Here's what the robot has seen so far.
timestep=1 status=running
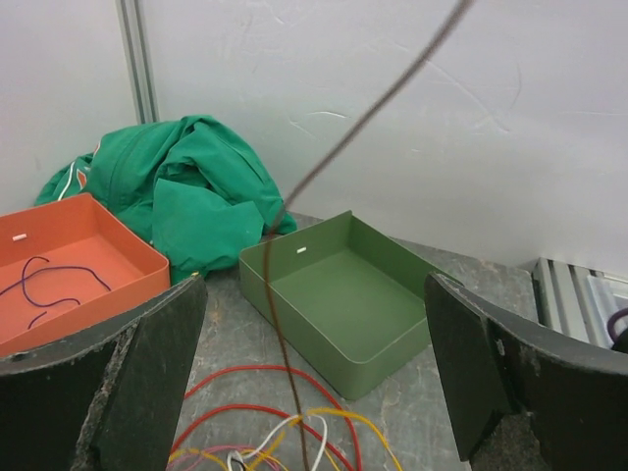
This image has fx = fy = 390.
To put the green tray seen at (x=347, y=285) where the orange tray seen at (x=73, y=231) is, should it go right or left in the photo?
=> Left.
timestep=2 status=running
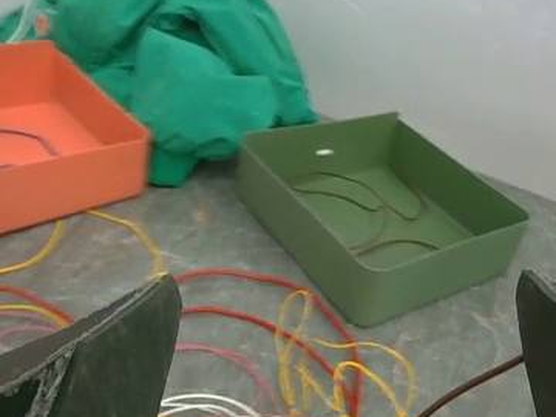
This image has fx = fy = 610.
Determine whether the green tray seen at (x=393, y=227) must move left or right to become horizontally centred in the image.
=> Left.
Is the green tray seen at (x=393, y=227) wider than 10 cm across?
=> Yes.
